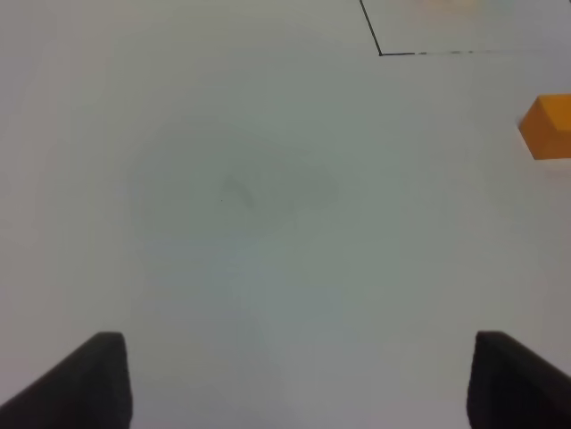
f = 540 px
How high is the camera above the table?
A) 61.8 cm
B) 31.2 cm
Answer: B
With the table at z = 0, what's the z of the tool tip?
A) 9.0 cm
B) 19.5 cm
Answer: B
